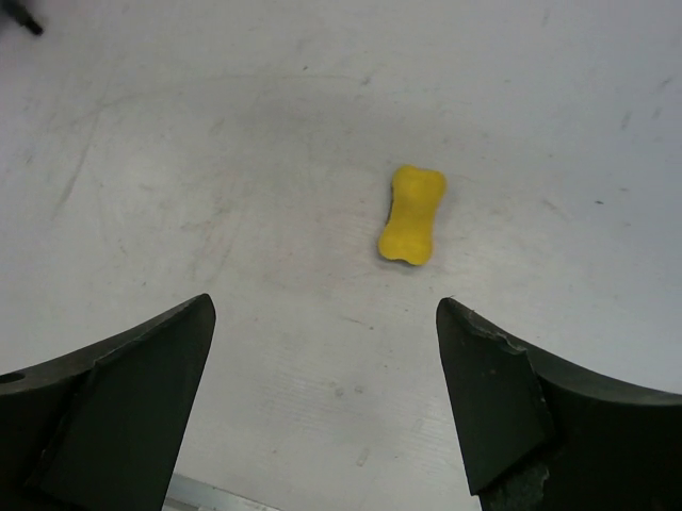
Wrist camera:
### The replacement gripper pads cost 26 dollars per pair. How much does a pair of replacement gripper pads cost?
A pair costs 26 dollars.

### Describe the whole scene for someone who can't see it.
A small yellow object with rounded ends and a narrower middle lies on a pale, scuffed surface. Two dark gripper jaws reach in from the lower left and lower right. A bit of something dark shows in the top left corner.

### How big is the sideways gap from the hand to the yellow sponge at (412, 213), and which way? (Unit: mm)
Close to 58 mm right.

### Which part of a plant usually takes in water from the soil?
The roots

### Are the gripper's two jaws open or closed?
Open, with a gap between them

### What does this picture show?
It shows a robot gripper's view of a yellow, bone-shaped object on a worn, light-coloured surface.

